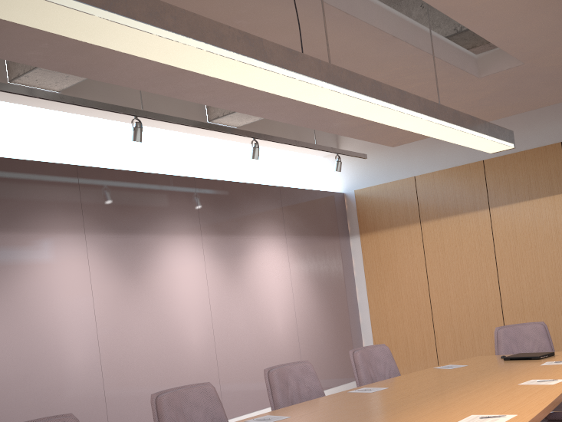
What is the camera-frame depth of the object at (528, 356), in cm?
524.0
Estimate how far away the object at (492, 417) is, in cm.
310.9
